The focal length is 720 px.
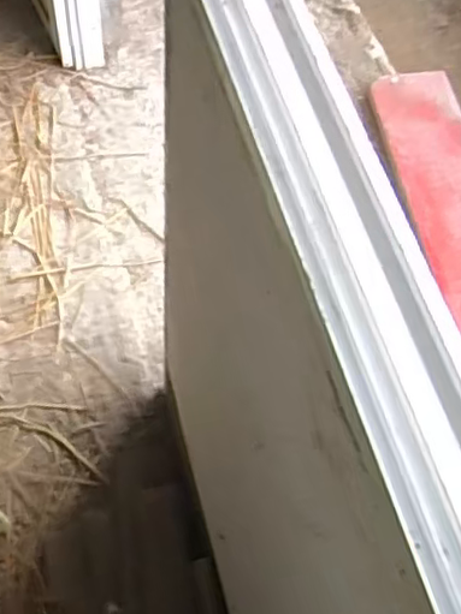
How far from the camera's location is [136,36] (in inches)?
75.71

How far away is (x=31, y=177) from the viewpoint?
164.6 centimetres

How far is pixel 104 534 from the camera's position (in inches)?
49.95

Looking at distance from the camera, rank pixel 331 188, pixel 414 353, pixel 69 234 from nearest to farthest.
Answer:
pixel 414 353
pixel 331 188
pixel 69 234

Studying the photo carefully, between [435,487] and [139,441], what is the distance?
1.071 meters

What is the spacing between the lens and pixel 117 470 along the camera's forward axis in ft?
4.401

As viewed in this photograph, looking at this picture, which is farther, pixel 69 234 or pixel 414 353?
pixel 69 234

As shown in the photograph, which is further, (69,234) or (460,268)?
(69,234)

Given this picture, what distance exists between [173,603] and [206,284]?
0.720 m

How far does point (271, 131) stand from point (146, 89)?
4.618 feet

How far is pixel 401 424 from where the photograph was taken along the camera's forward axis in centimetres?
39.8

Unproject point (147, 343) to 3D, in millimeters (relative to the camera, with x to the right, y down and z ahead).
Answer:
(-176, 76, 1495)

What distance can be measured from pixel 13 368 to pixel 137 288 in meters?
0.318

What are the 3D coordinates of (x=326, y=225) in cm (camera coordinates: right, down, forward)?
(5.8, -5.0, 45.2)

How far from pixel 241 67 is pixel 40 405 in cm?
104.9

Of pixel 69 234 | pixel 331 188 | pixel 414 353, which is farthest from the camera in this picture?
pixel 69 234

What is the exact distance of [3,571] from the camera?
1.261 meters

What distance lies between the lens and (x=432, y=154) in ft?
1.652

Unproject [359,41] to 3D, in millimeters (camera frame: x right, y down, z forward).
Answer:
(97, -203, 564)

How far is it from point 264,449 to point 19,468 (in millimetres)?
878

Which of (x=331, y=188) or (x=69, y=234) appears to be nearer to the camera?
(x=331, y=188)

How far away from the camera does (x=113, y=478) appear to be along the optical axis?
133.1 centimetres

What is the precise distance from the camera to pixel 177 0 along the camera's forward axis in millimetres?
607
